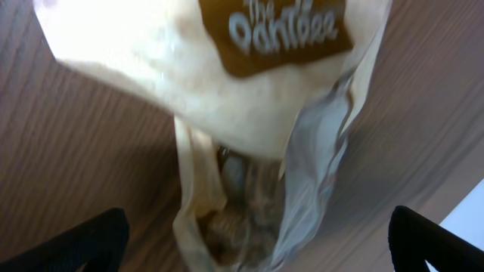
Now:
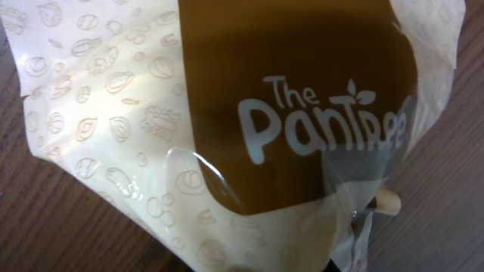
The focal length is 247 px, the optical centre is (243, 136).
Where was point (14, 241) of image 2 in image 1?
[82, 147]
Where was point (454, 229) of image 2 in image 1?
[413, 134]
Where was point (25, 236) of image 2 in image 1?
[88, 143]
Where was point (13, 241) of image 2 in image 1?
[81, 147]
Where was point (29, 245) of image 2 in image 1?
[92, 151]
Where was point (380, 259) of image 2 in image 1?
[355, 161]
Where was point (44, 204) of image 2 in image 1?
[99, 116]
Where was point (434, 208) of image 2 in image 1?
[395, 115]
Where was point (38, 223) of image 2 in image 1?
[96, 132]
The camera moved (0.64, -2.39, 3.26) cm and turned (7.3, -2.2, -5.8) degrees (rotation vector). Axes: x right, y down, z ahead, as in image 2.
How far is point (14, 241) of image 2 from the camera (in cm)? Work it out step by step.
Same point in image 1: (82, 147)
Lens distortion: small
Without the rotation = (82, 147) rotated by (-7.3, 2.2, 5.8) degrees = (92, 162)
Parallax in y = 162 - 241 = -79 px
Pixels from centre = 162 - 136 = 26 px
Depth = (focal length × move down - pixels from centre × move ahead) / parallax = (247 × (-2.39) - 26 × 3.26) / (-79) = (-590.33 - 84.76) / (-79) = -675.09 / (-79) = 8.5 cm
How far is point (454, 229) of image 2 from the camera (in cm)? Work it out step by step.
Same point in image 1: (413, 134)
Lens distortion: small
Without the rotation = (413, 134) rotated by (-7.3, 2.2, 5.8) degrees = (427, 184)
Parallax in y = 184 - 229 = -45 px
Pixels from centre = 184 - 136 = 48 px
Depth = (focal length × move down - pixels from centre × move ahead) / parallax = (247 × (-2.39) - 48 × 3.26) / (-45) = (-590.33 - 156.48) / (-45) = -746.81 / (-45) = 16.6 cm
